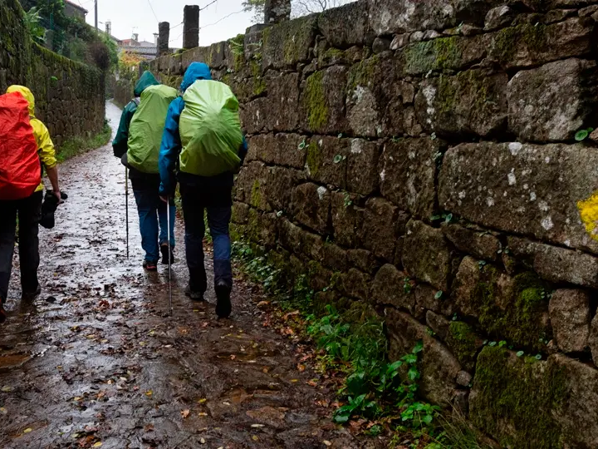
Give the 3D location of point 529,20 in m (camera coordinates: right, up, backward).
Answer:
(1.00, 0.88, -2.81)

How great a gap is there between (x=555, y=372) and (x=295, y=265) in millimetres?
3356

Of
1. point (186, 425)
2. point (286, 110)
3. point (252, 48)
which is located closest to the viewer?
point (186, 425)

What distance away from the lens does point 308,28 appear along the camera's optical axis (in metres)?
5.47

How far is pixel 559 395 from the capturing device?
2.58 metres

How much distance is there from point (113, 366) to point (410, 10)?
9.66ft

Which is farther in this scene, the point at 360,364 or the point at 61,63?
the point at 61,63

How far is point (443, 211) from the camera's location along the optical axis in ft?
11.5

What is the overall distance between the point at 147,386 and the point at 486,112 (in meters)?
2.53

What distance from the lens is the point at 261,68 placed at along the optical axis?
22.9 feet

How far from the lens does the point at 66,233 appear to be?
8652mm

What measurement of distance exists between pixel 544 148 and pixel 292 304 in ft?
10.6

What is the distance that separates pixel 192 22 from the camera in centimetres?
1088

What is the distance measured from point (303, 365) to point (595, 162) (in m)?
2.57

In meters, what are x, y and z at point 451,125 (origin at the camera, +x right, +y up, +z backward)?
(0.81, 0.53, -3.43)

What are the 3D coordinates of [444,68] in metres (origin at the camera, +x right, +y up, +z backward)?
(0.79, 0.85, -3.51)

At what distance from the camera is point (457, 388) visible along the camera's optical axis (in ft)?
10.9

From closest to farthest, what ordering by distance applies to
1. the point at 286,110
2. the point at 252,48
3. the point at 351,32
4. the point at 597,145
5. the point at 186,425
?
the point at 597,145 → the point at 186,425 → the point at 351,32 → the point at 286,110 → the point at 252,48

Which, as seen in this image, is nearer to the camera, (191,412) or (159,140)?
(191,412)

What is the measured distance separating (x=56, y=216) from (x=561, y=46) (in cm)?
848

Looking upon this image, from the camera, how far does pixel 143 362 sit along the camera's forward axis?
4315mm

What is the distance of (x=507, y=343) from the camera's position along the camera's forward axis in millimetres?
2952

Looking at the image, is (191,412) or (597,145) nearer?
(597,145)
